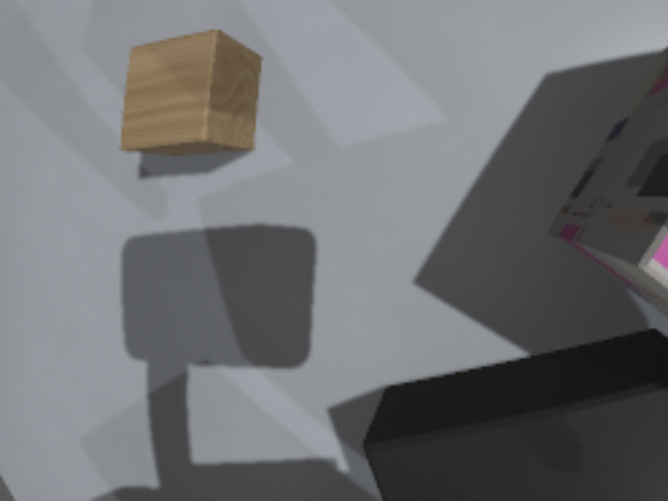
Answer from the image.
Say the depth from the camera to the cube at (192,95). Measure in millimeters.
105mm.
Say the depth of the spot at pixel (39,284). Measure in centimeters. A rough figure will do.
16cm.
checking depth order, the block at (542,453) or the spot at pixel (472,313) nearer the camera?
The block at (542,453).
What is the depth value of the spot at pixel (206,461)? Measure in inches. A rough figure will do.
6in.
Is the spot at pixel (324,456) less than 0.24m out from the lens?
Yes.
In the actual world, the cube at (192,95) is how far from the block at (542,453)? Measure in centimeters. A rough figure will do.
11cm.
